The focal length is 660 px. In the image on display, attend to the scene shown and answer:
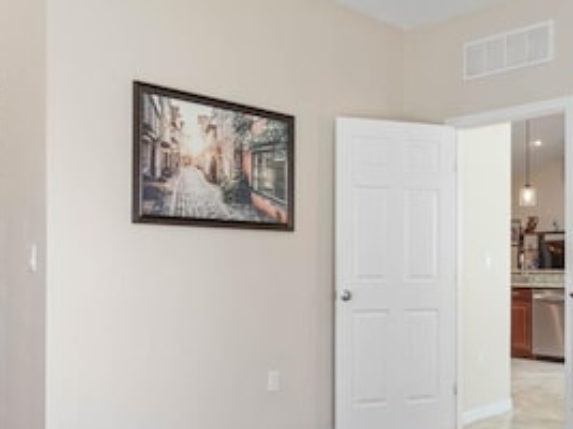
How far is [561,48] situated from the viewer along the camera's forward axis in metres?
3.98

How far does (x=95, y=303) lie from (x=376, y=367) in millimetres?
1933

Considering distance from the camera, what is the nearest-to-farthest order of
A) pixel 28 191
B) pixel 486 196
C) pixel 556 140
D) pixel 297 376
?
pixel 28 191
pixel 297 376
pixel 486 196
pixel 556 140

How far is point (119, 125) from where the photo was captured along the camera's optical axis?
11.1ft

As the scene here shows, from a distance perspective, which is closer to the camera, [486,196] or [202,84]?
[202,84]

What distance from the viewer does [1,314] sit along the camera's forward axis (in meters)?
3.45

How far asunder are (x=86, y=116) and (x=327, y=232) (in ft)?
5.54

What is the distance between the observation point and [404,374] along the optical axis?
4.33 meters

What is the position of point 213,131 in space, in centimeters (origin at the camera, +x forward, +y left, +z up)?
(374, 39, 44)

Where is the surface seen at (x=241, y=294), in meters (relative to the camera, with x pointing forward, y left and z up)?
(3.83, 0.25, -0.47)

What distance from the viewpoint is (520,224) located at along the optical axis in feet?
31.1

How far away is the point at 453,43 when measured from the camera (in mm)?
4618

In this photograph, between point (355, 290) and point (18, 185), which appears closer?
point (18, 185)

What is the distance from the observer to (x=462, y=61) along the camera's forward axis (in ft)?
14.9

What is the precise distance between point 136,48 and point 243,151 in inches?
31.0

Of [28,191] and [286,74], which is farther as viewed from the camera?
[286,74]

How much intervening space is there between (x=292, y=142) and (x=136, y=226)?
1194 millimetres

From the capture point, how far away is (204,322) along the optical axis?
3636mm

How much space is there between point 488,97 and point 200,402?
2.64 meters

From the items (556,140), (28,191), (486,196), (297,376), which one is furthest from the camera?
(556,140)

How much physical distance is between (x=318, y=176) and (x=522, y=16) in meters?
1.62

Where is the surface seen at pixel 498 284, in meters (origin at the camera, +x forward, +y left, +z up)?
(5.03, -1.66, -0.55)

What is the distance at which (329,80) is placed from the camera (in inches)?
174
